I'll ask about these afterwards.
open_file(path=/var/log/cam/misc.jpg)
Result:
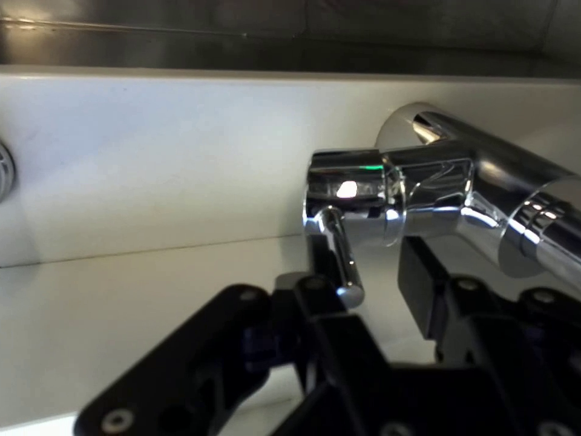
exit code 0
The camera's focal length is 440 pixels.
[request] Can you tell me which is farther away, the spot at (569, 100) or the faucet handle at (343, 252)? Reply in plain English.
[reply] My answer is the spot at (569, 100).
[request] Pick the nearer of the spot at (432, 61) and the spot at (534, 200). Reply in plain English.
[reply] The spot at (534, 200), I think.
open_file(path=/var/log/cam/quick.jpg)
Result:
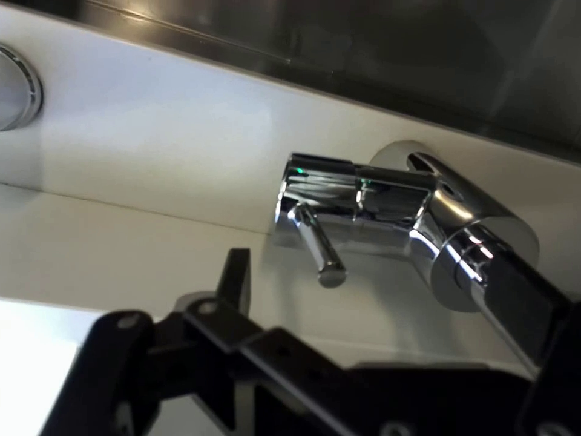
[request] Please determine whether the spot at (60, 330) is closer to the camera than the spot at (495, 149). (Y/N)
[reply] Y.
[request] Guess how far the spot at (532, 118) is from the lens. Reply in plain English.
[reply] The spot at (532, 118) sits about 47.8cm away.
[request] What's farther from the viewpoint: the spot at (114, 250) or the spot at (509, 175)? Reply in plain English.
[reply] The spot at (509, 175), I'd say.
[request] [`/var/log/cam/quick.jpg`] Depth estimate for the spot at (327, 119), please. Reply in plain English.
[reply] Looks like 27.3cm.
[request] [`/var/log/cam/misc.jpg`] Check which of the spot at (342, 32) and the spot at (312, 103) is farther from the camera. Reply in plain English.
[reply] The spot at (342, 32) is the farther one.
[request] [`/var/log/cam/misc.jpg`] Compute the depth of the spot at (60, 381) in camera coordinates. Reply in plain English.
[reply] Maybe 17.5cm.
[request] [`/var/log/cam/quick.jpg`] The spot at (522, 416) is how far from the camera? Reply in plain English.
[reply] The depth is 7.3cm.
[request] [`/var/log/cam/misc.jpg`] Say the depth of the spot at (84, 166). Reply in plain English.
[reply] Close to 21.8cm.
